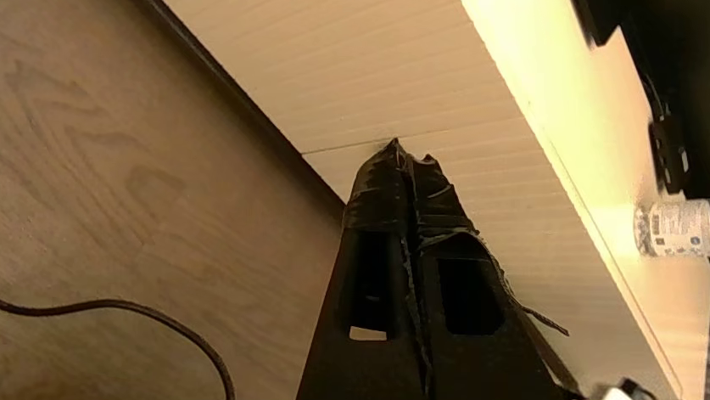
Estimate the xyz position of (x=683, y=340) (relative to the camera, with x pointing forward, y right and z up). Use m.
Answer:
(0.865, 0.510, -0.219)

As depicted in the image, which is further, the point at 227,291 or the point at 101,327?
the point at 227,291

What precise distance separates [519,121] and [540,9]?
12.8cm

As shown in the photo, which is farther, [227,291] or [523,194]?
[227,291]

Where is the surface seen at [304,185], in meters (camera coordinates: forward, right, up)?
(0.895, -0.082, 0.023)

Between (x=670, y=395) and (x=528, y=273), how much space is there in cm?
33.0

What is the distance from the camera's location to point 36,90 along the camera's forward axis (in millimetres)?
603

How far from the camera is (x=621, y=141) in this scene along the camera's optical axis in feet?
2.357

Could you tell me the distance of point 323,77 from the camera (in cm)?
59.0

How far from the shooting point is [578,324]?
77.4 centimetres

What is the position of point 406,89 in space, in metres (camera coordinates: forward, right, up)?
(0.556, 0.051, 0.110)

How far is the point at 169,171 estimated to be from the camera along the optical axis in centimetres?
71.8

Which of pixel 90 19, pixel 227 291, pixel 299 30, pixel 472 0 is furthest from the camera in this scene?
pixel 227 291

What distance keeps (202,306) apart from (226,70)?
31.2 centimetres

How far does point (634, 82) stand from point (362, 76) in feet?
1.455

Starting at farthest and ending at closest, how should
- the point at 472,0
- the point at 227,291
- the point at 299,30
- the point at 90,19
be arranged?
the point at 227,291 → the point at 90,19 → the point at 299,30 → the point at 472,0

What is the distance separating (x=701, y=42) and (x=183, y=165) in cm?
81.3

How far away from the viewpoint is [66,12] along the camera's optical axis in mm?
633

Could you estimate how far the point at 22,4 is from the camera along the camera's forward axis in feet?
1.957

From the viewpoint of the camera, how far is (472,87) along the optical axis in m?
0.522

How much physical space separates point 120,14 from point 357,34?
343 mm

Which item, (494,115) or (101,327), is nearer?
(494,115)

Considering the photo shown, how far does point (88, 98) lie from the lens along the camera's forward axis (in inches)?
25.45
